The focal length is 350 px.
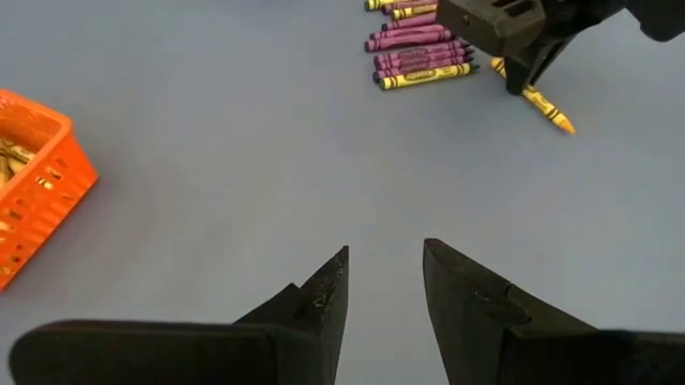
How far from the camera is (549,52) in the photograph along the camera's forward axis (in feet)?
0.845

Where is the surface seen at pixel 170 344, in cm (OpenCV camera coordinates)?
(-1.8, 1.5, 3.5)

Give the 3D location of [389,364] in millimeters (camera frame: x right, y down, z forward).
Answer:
(25, 96, 197)

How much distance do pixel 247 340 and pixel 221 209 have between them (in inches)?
8.26

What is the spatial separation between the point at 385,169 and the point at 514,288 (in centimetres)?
18.4

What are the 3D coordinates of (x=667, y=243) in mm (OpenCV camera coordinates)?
(225, 33, 240)

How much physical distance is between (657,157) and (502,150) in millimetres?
127

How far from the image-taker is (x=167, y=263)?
21.4cm

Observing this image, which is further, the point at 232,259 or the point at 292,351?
the point at 232,259

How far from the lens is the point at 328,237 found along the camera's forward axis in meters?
0.227

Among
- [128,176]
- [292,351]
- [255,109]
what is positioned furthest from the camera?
[255,109]

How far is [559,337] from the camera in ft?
0.148

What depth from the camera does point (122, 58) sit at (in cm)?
28.3

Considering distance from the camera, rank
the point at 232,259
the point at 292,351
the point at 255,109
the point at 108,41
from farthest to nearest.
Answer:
the point at 108,41, the point at 255,109, the point at 232,259, the point at 292,351

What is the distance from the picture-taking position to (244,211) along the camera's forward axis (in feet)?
0.759

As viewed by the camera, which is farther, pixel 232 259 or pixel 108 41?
pixel 108 41

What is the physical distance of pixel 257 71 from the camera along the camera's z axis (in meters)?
0.285

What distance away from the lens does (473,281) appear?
0.242ft

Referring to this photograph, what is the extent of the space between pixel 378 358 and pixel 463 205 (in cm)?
11.7

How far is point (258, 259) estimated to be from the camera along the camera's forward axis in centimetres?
21.8

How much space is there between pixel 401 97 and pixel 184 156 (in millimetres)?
172

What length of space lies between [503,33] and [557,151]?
0.409ft

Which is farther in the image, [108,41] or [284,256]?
[108,41]
